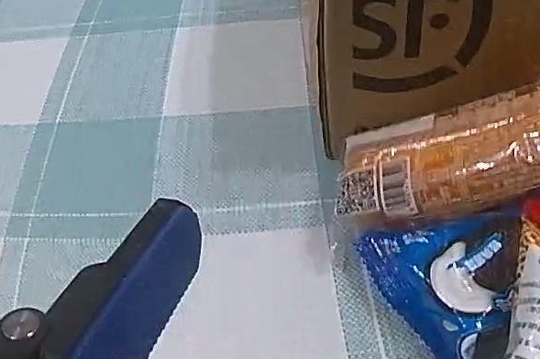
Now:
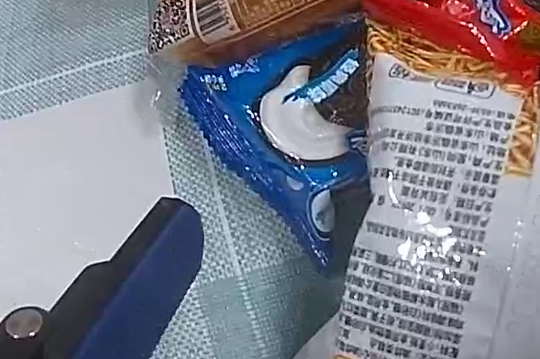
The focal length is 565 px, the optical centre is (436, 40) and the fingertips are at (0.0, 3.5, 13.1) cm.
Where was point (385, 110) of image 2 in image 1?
[534, 285]
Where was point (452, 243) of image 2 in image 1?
out of view
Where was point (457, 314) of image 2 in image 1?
out of view
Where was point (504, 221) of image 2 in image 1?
out of view
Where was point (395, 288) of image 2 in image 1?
out of view
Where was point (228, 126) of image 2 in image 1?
[397, 278]
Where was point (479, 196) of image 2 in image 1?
out of view
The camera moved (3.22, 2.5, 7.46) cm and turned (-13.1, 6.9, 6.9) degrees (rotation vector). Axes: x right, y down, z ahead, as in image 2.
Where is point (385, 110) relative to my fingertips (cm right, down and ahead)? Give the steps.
Match in image 1: (534, 285)
Lens distortion: too large to triangulate
Depth ≈ 13.7 cm
Right of the camera = (x - centre x) * depth / focal length = (385 - 436) * 13.7 / 565 = -1.2 cm
Down from the camera = (y - centre y) * depth / focal length = (110 - 40) * 13.7 / 565 = 1.7 cm
Offset = (right, down, depth) - fingertips = (-1.2, 1.7, 13.7) - (0.0, 3.5, 13.1) = (-1.2, -1.8, 0.6) cm
If I closed now, would that point be between the fingertips? maybe
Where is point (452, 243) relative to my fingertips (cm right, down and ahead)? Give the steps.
Match in image 1: out of view, so can't triangulate
Depth ≈ 11.7 cm
Right of the camera ≈ 0.4 cm
Down from the camera ≈ 4.4 cm
Offset = (right, down, depth) - fingertips = (0.4, 4.4, 11.7) - (0.0, 3.5, 13.1) = (0.4, 0.9, -1.4) cm
If I closed now, would that point be between the fingertips? yes
